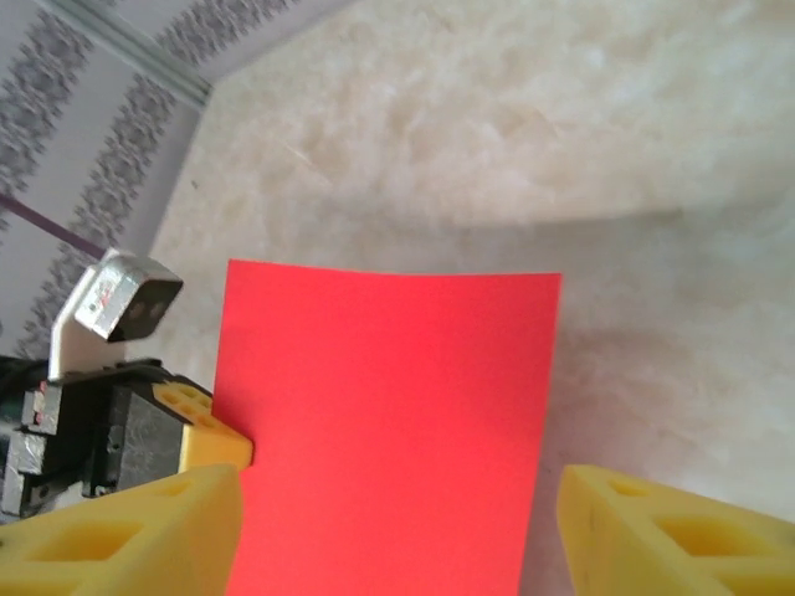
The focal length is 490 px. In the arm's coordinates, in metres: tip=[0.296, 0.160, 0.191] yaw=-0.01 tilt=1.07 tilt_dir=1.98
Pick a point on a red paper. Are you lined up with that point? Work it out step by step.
Red paper: pixel (388, 394)
Going straight down, the gripper lands at: (637, 525)
Gap right in the image ~ -0.074 m
Gap up in the image ~ 0.053 m
Image right, in the arm's axes = (cos(yaw), sin(yaw)) = (cos(-0.01), sin(-0.01)) = (1.000, -0.010)
Image up, in the arm's axes = (-sin(yaw), cos(yaw)) = (0.010, 1.000)
Move = gap right * image right + gap up * image up = -0.074 * (1.000, -0.010) + 0.053 * (0.010, 1.000) = (-0.073, 0.054) m
New position = tip + move = (0.296, 0.160) + (-0.073, 0.054) = (0.223, 0.214) m
Length of the move = sqrt((-0.073)**2 + 0.054**2) = 0.091 m
Lined up (within 0.02 m)? 0.091 >= 0.02, so no
